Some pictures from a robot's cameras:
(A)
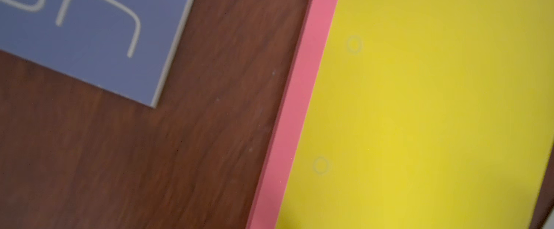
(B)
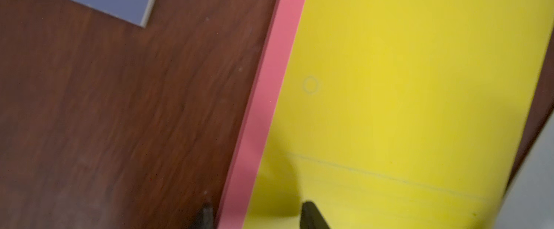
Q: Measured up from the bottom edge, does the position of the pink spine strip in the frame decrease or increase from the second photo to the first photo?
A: Decrease.
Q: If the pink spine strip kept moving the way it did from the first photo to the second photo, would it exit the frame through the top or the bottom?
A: The top.
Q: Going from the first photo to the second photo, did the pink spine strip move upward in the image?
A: Yes.
